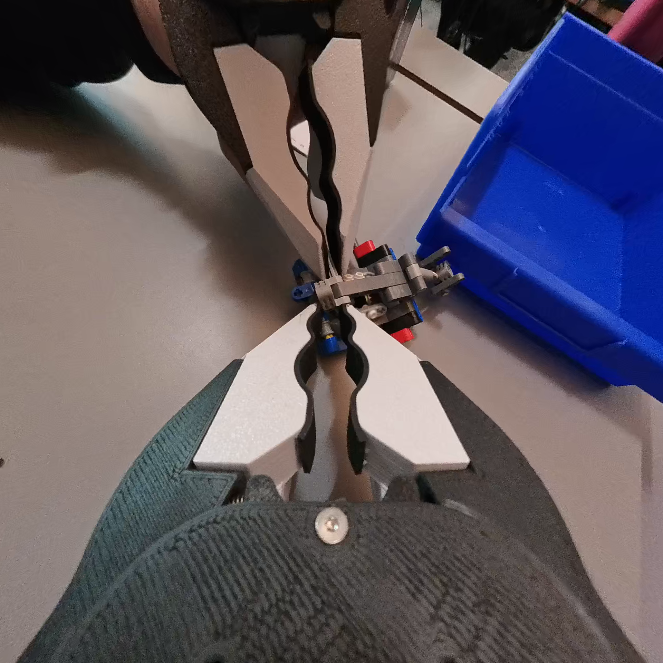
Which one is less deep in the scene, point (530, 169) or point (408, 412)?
Point (408, 412)
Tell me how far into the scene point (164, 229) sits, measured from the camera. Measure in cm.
18.2 centimeters
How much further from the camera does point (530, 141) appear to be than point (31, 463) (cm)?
21.4 centimeters
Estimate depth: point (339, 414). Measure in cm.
15.9 centimeters
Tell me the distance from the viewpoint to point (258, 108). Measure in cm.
11.7 centimeters
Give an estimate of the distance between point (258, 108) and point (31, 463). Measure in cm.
17.9 centimeters
